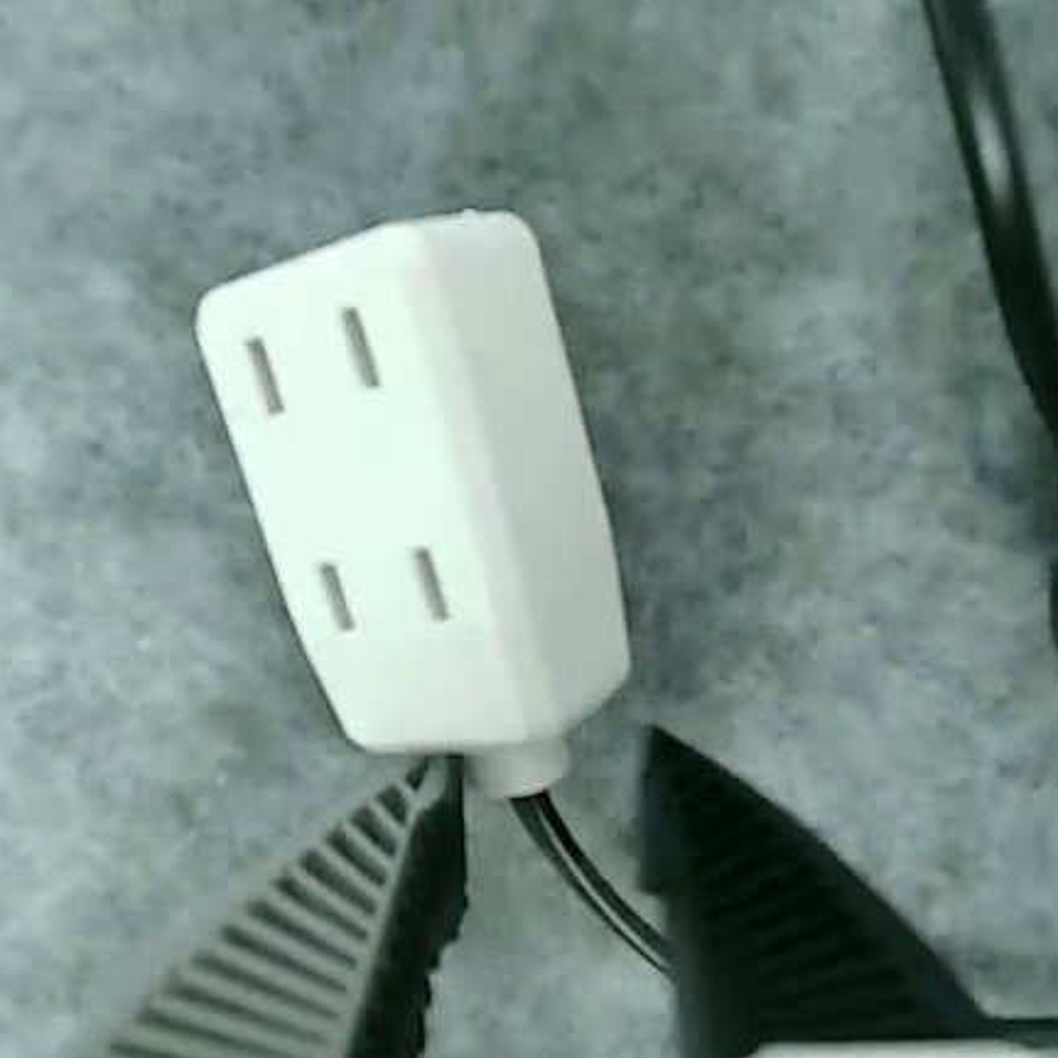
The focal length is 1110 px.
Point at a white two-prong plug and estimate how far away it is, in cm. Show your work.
Position in the image: (389, 366)
Endpoints: (349, 239), (533, 791)
Apparent size = √((533 − 349)² + (791 − 239)²) = 582 px
True size ≈ 5.6 cm
Distance = focal length × true size / apparent size = 1110 × 5.6 / 582 = 10.7 cm
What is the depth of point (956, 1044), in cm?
7.8
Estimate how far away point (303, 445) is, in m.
0.11
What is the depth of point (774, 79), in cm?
11.6
